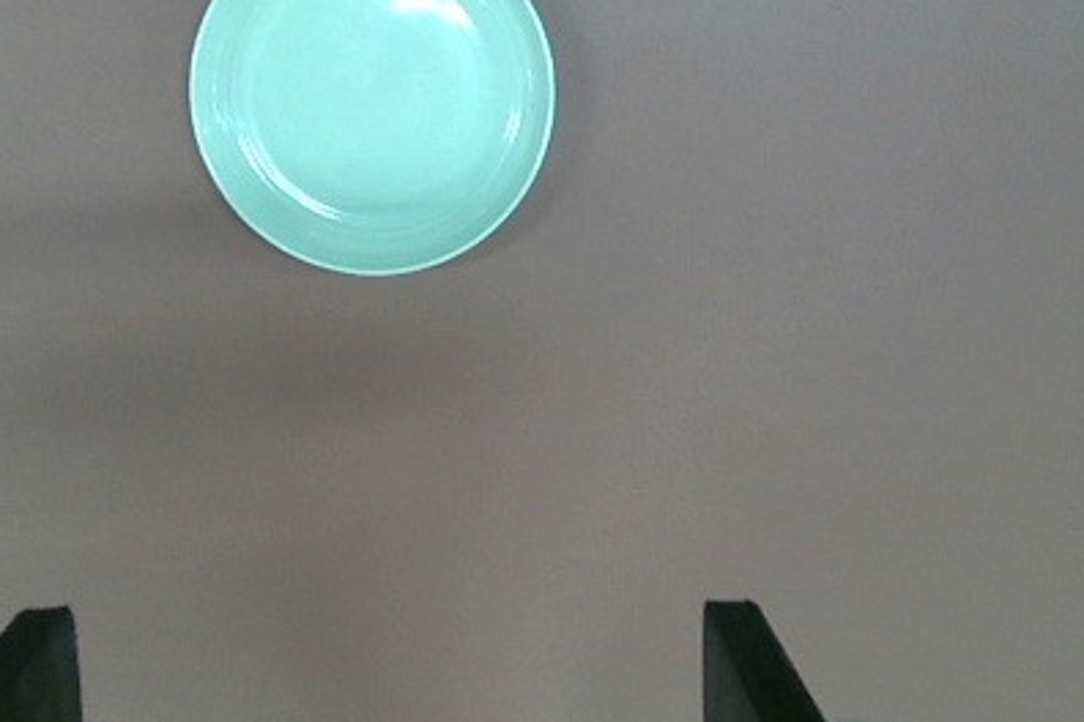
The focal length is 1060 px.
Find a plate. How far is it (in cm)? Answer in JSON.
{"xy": [373, 88], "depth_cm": 59.5}
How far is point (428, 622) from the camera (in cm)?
65.8
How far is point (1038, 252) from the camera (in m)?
0.601
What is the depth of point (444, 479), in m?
0.640
